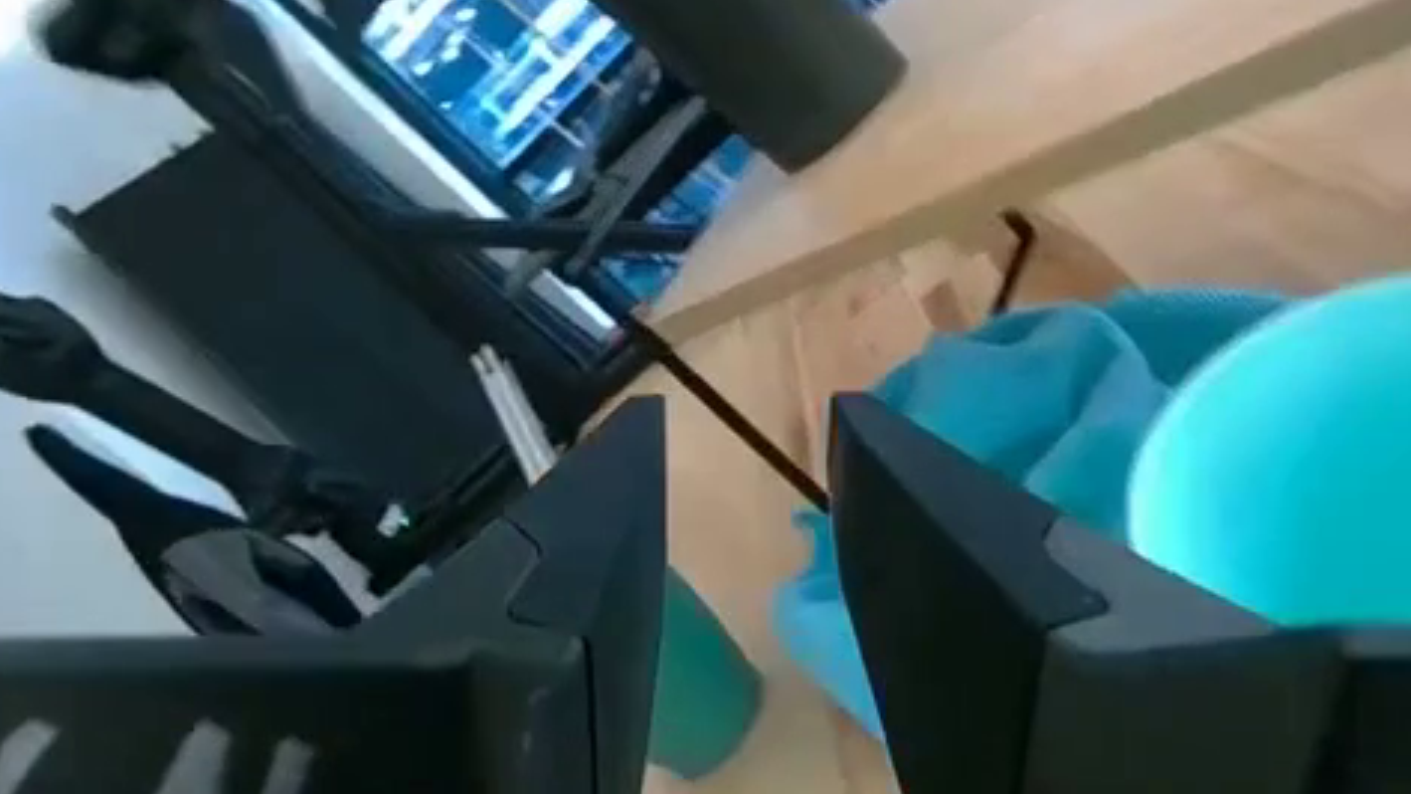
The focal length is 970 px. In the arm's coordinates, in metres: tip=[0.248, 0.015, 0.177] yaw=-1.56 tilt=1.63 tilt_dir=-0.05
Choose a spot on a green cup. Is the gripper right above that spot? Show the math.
Green cup: pixel (711, 679)
Where the gripper would land: below the picture
Gap right in the picture ≈ -0.143 m
Gap up in the picture ≈ 0.226 m
Picture right, in the arm's axes = (cos(yaw), sin(yaw)) = (cos(-1.56), sin(-1.56)) = (0.011, -1.000)
Picture up, in the arm's axes = (-sin(yaw), cos(yaw)) = (1.000, 0.011)
Move = gap right × picture right + gap up × picture up = -0.143 × (0.011, -1.000) + 0.226 × (1.000, 0.011) = (0.224, 0.145) m
Goal = tip + move = (0.248, 0.015) + (0.224, 0.145) = (0.472, 0.160) m
Length of the move = √(0.224² + 0.145²) = 0.267 m
Lined up (within 0.02 m)? 0.267 ≥ 0.02, so no
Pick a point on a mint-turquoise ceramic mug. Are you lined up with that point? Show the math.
Mint-turquoise ceramic mug: pixel (1367, 476)
Where the gripper would land: below the picture
Gap right in the picture ≈ 0.068 m
Gap up in the picture ≈ 0.092 m
Picture right, in the arm's axes = (cos(yaw), sin(yaw)) = (cos(-1.56), sin(-1.56)) = (0.011, -1.000)
Picture up, in the arm's axes = (-sin(yaw), cos(yaw)) = (1.000, 0.011)
Move = gap right × picture right + gap up × picture up = 0.068 × (0.011, -1.000) + 0.092 × (1.000, 0.011) = (0.093, -0.067) m
Goal = tip + move = (0.248, 0.015) + (0.093, -0.067) = (0.341, -0.052) m
Length of the move = √(0.093² + (-0.067)²) = 0.115 m
Lined up (within 0.02 m)? 0.115 ≥ 0.02, so no
